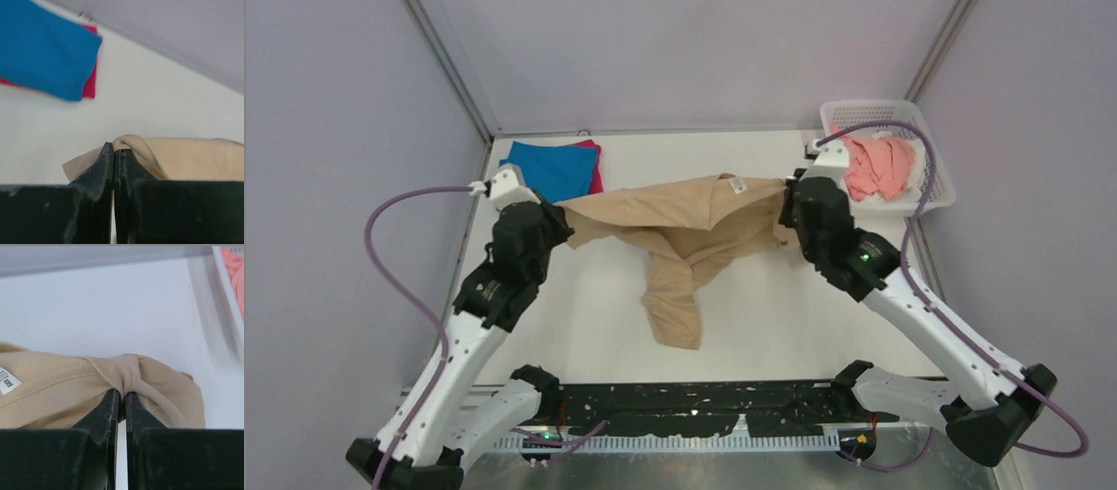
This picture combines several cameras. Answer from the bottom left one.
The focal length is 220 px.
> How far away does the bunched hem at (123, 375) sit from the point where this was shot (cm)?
approx. 13.4 cm
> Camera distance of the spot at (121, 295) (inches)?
approx. 21.4 in
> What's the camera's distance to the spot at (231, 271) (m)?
approx. 0.463 m
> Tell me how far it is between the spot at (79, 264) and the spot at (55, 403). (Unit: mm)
approx. 552 mm
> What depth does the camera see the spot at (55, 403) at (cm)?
approx. 15.3 cm
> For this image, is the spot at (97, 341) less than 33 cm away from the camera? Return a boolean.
false
